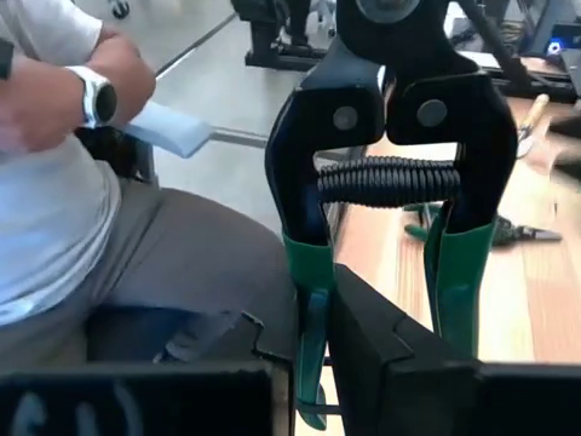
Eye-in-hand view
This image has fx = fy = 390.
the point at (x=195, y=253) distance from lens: 70 centimeters
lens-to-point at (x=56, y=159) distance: 58 centimeters
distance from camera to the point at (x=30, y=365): 55 centimeters
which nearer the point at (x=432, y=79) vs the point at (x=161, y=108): the point at (x=432, y=79)
